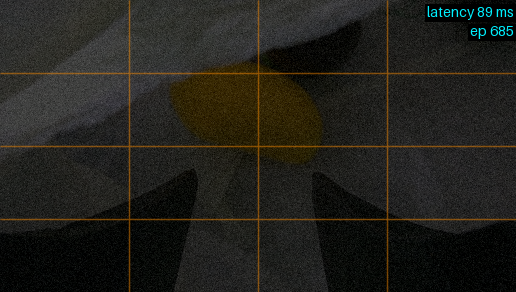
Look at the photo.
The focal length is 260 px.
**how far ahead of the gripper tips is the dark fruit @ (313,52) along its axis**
Still 0.080 m.

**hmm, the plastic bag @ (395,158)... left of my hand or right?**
That's right.

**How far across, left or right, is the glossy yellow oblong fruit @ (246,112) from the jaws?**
About 0.004 m left, I think.

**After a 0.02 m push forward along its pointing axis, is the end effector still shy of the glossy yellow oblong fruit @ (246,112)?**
Yes.

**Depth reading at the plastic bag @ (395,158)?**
Around 0.179 m.

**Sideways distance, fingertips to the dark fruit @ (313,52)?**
Probably 0.040 m right.

